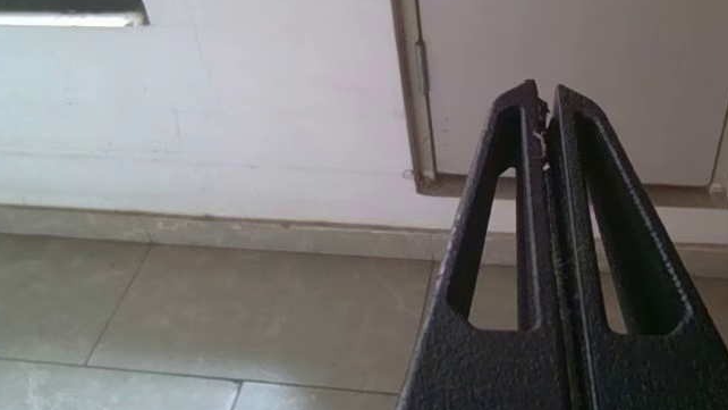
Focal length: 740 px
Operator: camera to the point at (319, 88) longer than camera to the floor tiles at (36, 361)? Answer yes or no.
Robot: No
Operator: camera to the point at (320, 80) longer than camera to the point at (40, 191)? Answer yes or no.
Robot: No
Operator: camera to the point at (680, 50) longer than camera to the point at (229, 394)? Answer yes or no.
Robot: No
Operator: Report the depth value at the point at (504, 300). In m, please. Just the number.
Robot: 1.38
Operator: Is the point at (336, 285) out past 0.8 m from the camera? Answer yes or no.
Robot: Yes
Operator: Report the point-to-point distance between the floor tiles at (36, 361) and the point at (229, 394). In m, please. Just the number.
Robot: 0.37
